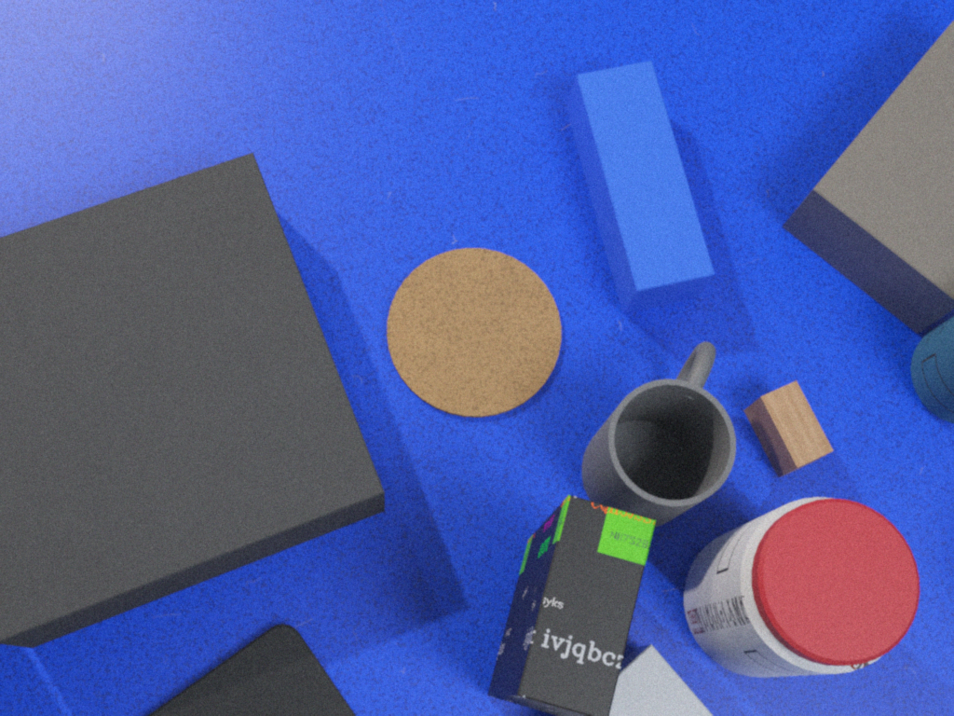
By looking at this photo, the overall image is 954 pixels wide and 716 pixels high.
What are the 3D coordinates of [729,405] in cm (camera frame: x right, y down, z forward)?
(14.8, 2.8, 75.3)

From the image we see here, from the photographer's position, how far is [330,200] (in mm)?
769

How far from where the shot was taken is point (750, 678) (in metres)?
0.714

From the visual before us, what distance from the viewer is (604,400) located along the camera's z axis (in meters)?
0.749

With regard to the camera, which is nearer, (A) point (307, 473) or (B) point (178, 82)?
(A) point (307, 473)

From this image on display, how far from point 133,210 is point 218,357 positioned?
0.094 meters

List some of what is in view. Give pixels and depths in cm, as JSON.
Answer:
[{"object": "jar", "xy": [803, 591], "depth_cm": 58.3}, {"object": "box", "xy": [573, 610], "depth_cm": 55.0}]

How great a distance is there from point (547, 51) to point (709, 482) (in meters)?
0.297

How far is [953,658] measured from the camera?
72.5cm

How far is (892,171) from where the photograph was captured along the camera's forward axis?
0.731m

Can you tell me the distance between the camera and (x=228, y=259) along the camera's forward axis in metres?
0.683

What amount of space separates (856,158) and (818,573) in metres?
0.264

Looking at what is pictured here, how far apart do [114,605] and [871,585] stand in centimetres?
37.4

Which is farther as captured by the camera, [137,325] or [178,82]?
[178,82]

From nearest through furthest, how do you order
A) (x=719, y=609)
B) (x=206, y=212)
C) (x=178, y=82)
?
(x=719, y=609) < (x=206, y=212) < (x=178, y=82)

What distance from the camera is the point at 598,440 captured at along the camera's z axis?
684 millimetres

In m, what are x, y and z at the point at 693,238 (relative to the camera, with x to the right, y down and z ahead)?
(0.123, -0.068, 0.729)

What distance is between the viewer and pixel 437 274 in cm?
75.7
